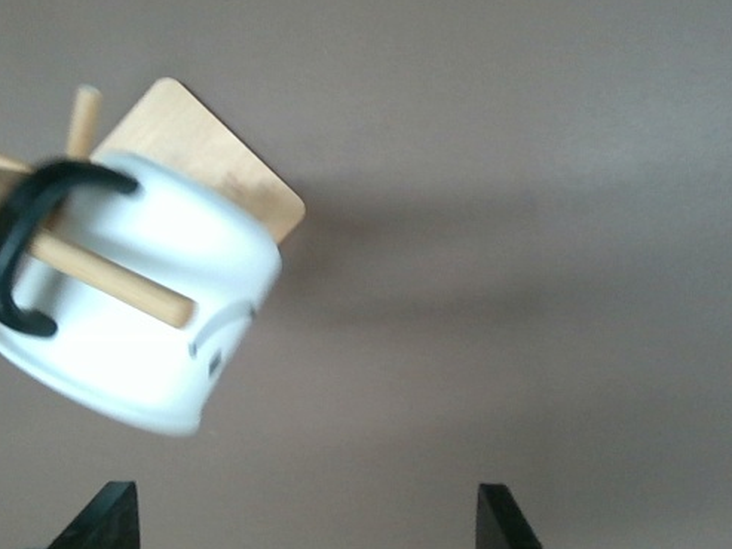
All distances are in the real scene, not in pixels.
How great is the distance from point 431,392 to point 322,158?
22.8 centimetres

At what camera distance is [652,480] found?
542mm

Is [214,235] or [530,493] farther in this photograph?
[530,493]

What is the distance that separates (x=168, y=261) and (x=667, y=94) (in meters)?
0.470

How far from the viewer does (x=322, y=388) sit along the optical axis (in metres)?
0.510

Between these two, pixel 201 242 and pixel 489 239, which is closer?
pixel 201 242

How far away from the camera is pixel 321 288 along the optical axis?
502 mm

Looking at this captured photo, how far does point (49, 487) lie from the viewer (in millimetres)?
501

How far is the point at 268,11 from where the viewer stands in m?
0.476

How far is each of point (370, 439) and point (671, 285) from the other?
305 millimetres

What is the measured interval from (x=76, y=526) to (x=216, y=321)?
107 millimetres

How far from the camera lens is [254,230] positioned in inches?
9.22

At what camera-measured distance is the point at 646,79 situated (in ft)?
1.654

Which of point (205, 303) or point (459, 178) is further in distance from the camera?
point (459, 178)

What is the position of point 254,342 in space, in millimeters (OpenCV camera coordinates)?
(-98, 60, 502)

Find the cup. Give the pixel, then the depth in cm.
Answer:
[147, 350], 20.4 cm

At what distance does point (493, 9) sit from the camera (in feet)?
1.605

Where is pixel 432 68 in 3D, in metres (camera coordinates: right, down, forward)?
(0.055, -0.172, 0.490)
